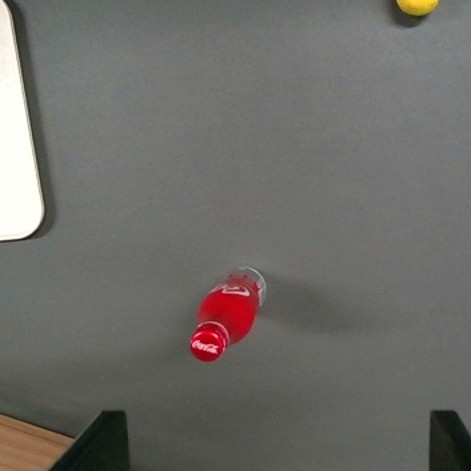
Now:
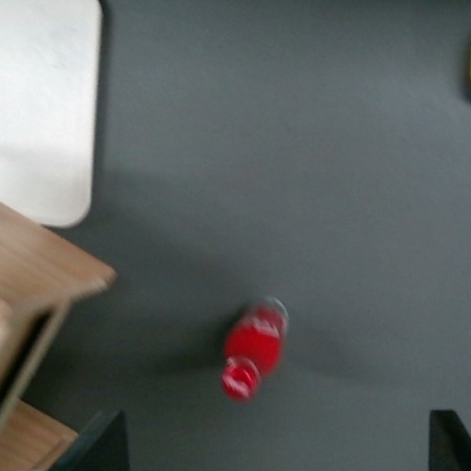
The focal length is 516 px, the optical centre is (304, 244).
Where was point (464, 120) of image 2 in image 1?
[399, 44]
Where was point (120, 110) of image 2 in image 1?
[54, 109]
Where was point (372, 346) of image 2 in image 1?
[356, 293]
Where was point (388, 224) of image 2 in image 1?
[345, 166]
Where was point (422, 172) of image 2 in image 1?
[367, 106]
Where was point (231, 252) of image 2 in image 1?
[194, 228]
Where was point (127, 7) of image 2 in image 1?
[37, 4]
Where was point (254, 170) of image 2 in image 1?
[198, 140]
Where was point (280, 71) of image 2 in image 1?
[203, 35]
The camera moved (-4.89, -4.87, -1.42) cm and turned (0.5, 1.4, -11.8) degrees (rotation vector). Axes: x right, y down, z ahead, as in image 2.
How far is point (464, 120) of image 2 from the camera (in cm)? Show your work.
Same point in image 1: (399, 44)
Lens distortion: small
With the camera's turn undone = (399, 44) rotated by (-0.5, -1.4, 11.8) degrees = (424, 72)
Disparity in y = 72 − 120 = -48 px
Pixels from centre = 72 − 244 = -172 px
Depth = (focal length × move down − pixels from centre × move ahead) ÷ disparity = (516 × (-4.87) − (-172) × (-1.42)) ÷ (-48) = (-2512.92 − 244.24) ÷ (-48) = -2757.16 ÷ (-48) = 57.4 cm
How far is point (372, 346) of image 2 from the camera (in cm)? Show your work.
Same point in image 1: (356, 293)
Lens distortion: small
With the camera's turn undone = (356, 293) rotated by (-0.5, -1.4, 11.8) degrees = (332, 306)
Disparity in x = 332 − 372 = -40 px
Pixels from centre = 332 − 304 = 28 px
Depth = (focal length × move right − pixels from centre × move ahead) ÷ disparity = (516 × (-4.89) − 28 × (-1.42)) ÷ (-40) = (-2523.24 − (-39.76)) ÷ (-40) = -2483.48 ÷ (-40) = 62.1 cm
